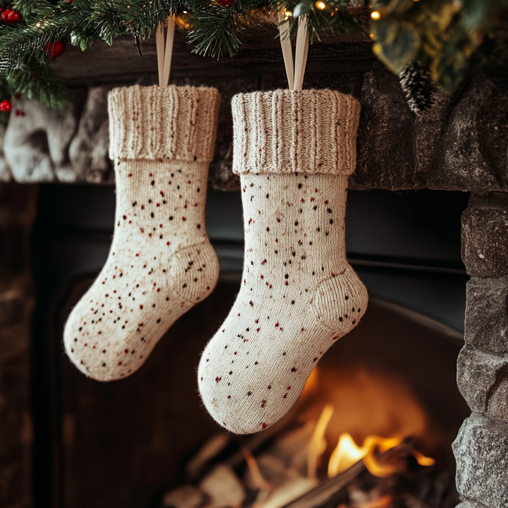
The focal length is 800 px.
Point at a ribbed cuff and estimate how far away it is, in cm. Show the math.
Position in the image: (295, 131)
Endpoints: (234, 131), (356, 131)
Span in the image = 356 - 234 = 122 px
Physical span ~ 14.9 cm
Distance from the camera = focal length * physical span / span in the image = 800 * 14.9 / 122 = 97.7 cm
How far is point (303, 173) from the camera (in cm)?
99.4
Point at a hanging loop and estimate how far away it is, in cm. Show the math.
Position in the image: (298, 50)
Endpoints: (284, 10), (297, 89)
Span in the image = sqrt((297 - 284)**2 + (89 - 10)**2) = 80 px
Physical span ~ 9.7 cm
Distance from the camera = focal length * physical span / span in the image = 800 * 9.7 / 80 = 97.0 cm
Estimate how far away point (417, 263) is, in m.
1.163
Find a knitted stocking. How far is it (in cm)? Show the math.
Position in the image: (286, 254)
Endpoints: (257, 431), (312, 89)
Span in the image = sqrt((312 - 257)**2 + (431 - 89)**2) = 346 px
Physical span ~ 43.4 cm
Distance from the camera = focal length * physical span / span in the image = 800 * 43.4 / 346 = 100.3 cm
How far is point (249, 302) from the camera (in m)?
1.042
